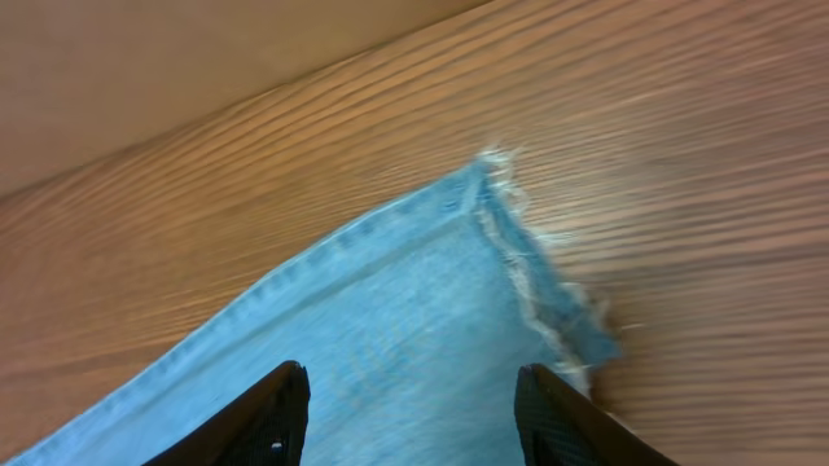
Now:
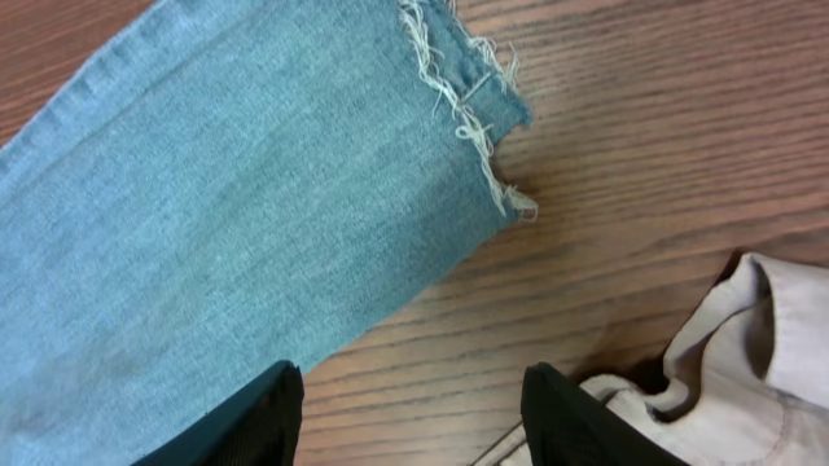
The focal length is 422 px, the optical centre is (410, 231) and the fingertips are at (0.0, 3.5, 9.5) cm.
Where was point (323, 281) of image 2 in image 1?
out of view
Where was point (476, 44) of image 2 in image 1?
[570, 290]
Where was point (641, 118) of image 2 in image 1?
[726, 357]
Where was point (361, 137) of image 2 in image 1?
[474, 357]
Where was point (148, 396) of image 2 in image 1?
out of view
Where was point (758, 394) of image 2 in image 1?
out of view
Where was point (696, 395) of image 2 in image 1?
out of view
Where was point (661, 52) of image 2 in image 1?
[737, 301]
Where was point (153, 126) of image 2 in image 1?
[306, 329]
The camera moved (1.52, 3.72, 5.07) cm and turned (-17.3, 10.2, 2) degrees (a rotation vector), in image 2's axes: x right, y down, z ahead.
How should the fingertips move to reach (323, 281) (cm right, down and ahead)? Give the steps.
In image 1: out of view, so can't triangulate
Depth by eye: about 20.1 cm
Right of the camera = (x - centre x) * depth / focal length = (323 - 410) * 20.1 / 422 = -4.1 cm
Down from the camera = (y - centre y) * depth / focal length = (281 - 231) * 20.1 / 422 = 2.4 cm
Offset = (right, down, depth) - fingertips = (-4.1, 2.4, 20.1) - (0.0, 3.5, 9.5) = (-4.1, -1.1, 10.6) cm
Would closing now pinch that exact spot? no
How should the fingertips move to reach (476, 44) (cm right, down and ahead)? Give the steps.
In image 1: (570, 290)
Lens distortion: small
With the camera's turn undone = (570, 290) rotated by (17.3, -10.2, -2) degrees = (489, 157)
Disparity in y = 157 - 44 = 113 px
Pixels from centre = 157 - 231 = -74 px
Depth = (focal length * move down - pixels from centre * move ahead) / disparity = (422 * 3.72 - (-74) * 5.07) / 113 = (1569.84 - (-375.18)) / 113 = 1945.02 / 113 = 17.2 cm
Right of the camera = (x - centre x) * depth / focal length = (476 - 410) * 17.2 / 422 = 2.7 cm
Down from the camera = (y - centre y) * depth / focal length = (44 - 231) * 17.2 / 422 = -7.6 cm
Offset = (right, down, depth) - fingertips = (2.7, -7.6, 17.2) - (0.0, 3.5, 9.5) = (2.7, -11.1, 7.7) cm
Would closing now pinch that exact spot? no
